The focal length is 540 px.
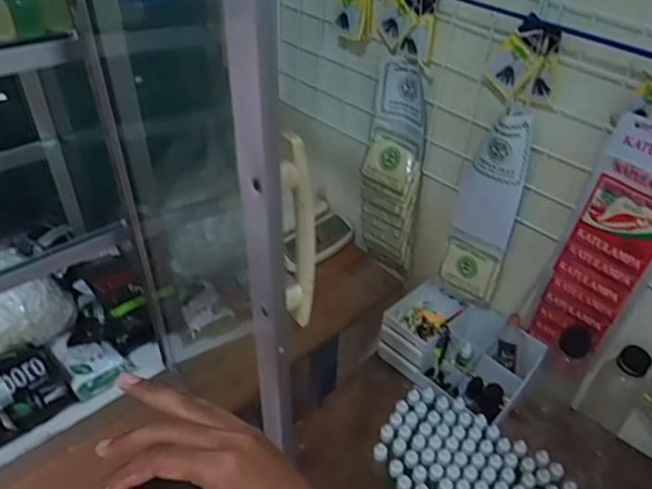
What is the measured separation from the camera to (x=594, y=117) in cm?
62.1

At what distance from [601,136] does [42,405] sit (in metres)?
0.733

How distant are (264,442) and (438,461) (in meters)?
0.444

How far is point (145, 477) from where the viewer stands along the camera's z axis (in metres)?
0.341

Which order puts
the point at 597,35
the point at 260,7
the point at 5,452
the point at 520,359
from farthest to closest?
the point at 520,359 > the point at 5,452 > the point at 597,35 > the point at 260,7

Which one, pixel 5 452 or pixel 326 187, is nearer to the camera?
pixel 5 452

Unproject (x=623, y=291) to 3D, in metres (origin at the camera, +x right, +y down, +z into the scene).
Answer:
(0.379, 0.060, 0.657)

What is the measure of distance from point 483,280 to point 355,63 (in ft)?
1.288

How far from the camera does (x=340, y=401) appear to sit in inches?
33.24

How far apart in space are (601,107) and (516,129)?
101 millimetres

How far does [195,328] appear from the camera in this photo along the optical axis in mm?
769

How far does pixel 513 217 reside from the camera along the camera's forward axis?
29.37 inches

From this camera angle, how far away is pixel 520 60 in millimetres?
639

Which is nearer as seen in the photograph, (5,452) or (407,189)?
(5,452)

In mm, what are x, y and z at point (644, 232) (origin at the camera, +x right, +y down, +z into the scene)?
(377, -14, 608)

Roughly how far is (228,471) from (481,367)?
24.11 inches

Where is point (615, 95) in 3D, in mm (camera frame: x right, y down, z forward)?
(335, -172, 595)

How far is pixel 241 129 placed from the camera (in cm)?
29.4

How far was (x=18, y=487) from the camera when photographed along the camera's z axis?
662mm

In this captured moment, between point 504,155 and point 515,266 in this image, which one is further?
point 515,266

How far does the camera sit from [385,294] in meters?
0.923

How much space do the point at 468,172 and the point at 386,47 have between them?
0.216 m

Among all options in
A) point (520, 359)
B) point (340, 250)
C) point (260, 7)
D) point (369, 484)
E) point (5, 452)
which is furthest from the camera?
point (340, 250)
